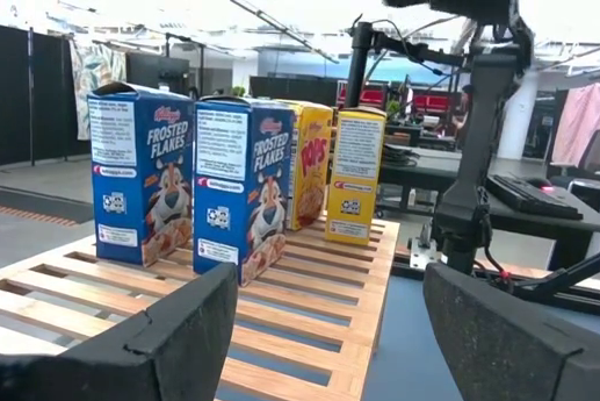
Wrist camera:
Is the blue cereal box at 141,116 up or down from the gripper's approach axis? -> up
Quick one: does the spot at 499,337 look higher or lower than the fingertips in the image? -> lower
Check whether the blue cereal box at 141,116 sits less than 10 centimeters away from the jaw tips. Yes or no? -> no
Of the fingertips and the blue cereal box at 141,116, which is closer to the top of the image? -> the blue cereal box at 141,116
